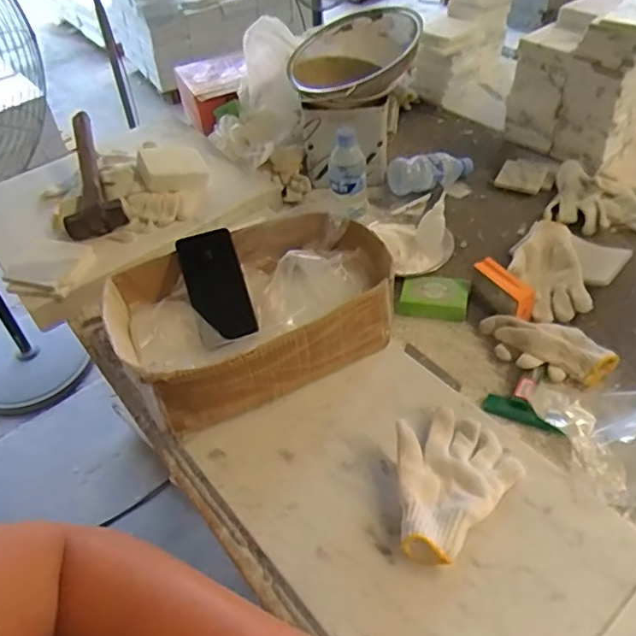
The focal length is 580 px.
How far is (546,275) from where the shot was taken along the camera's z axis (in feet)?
2.715

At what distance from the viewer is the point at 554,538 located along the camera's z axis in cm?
59.6

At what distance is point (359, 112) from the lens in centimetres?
94.4

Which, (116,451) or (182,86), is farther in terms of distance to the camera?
(116,451)

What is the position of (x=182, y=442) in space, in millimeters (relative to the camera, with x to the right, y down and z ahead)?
(-166, 152, 706)

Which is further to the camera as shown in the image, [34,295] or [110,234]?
[110,234]

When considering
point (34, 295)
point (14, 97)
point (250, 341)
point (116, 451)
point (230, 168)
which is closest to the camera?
point (250, 341)

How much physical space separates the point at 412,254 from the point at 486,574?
0.467 meters

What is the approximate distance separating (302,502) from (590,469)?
32.0 centimetres

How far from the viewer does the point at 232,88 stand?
108.0 cm

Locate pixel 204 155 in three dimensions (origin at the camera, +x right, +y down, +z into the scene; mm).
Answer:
(-212, -305, 1071)

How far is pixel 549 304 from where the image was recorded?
2.653ft

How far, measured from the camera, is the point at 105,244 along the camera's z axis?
2.979 ft

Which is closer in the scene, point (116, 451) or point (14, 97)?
point (116, 451)

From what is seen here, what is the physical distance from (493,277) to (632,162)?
44.3 cm

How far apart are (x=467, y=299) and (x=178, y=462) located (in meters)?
0.444

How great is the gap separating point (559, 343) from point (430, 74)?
66.4 centimetres

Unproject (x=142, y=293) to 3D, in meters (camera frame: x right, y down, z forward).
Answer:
(-0.241, -0.034, 0.788)

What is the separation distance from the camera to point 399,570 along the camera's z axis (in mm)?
588

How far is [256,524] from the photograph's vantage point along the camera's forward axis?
631 millimetres

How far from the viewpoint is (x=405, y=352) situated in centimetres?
77.9

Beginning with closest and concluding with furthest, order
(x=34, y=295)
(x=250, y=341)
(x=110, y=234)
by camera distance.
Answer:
(x=250, y=341), (x=34, y=295), (x=110, y=234)

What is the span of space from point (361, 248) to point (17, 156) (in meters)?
1.238
